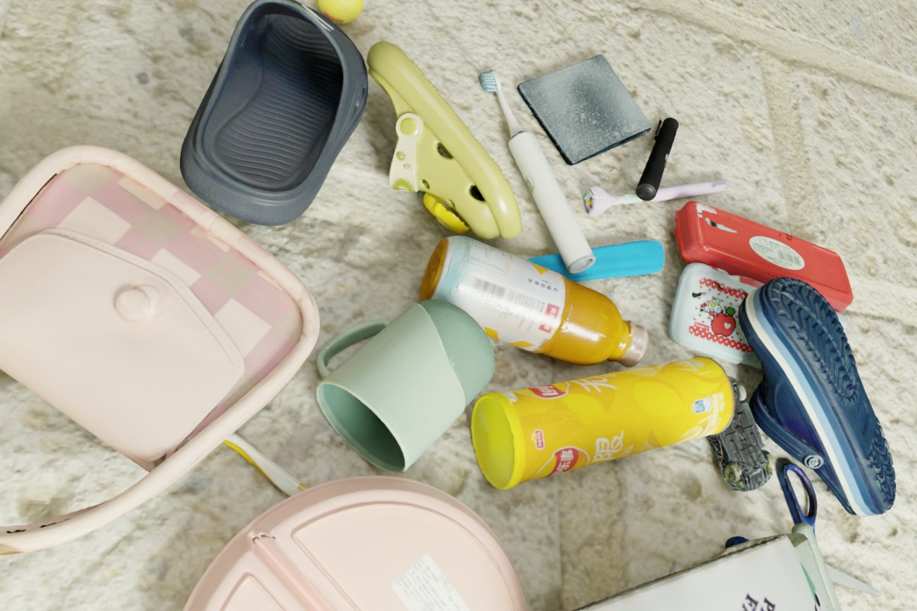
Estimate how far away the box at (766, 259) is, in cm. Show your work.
Edges: (674, 293), (853, 293)
Real span across the view: about 17.6 cm
Span in pixels = 853 - 674 = 179 px
Focal length: about 780 px
Distance = focal length * real span / span in pixels = 780 * 17.6 / 179 = 76.7 cm
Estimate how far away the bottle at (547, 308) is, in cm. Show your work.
Edges: (427, 263), (645, 353)
Real span across the view: about 19.1 cm
Span in pixels = sqrt((645 - 427)^2 + (353 - 263)^2) = 236 px
Distance = focal length * real span / span in pixels = 780 * 19.1 / 236 = 63.1 cm
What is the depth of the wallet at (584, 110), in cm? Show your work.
Edges: (558, 70), (611, 149)
Real span across the view: about 9.5 cm
Span in pixels = sqrt((611 - 558)^2 + (149 - 70)^2) = 95 px
Distance = focal length * real span / span in pixels = 780 * 9.5 / 95 = 78.0 cm
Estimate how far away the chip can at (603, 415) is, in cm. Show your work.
Edges: (472, 446), (730, 378)
Real span across the view: about 21.3 cm
Span in pixels = sqrt((730 - 472)^2 + (446 - 378)^2) = 267 px
Distance = focal length * real span / span in pixels = 780 * 21.3 / 267 = 62.2 cm
